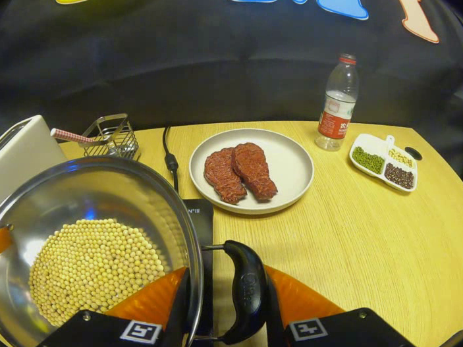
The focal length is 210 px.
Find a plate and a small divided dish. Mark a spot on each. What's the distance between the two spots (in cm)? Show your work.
Plate: at (288, 158), depth ≈ 37.8 cm
Small divided dish: at (375, 147), depth ≈ 38.0 cm
Difference across the image ≈ 23.1 cm
Depth difference = 38.0 - 37.8 = 0.2 cm
Total distance = √(difference across the image² + depth difference²) = √(23.1² + 0.2²) = 23.1 cm
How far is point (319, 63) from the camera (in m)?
0.38
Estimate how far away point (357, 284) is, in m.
0.20
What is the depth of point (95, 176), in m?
0.21
